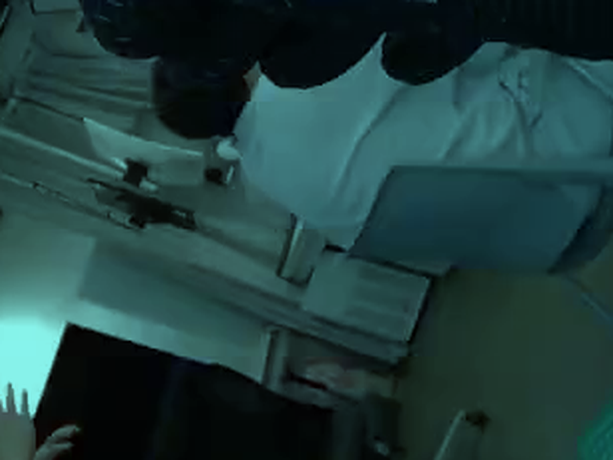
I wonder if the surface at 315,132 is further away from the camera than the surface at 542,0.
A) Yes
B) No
A
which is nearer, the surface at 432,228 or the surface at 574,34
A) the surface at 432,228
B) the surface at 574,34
B
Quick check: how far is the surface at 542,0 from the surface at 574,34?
0.5 centimeters.
